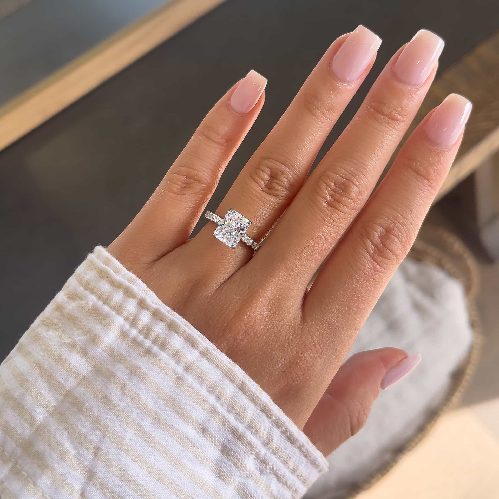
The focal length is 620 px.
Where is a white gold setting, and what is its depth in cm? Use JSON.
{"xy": [232, 229], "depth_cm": 18.9}
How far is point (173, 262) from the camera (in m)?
0.190
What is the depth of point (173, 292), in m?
0.185
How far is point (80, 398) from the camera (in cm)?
16.3
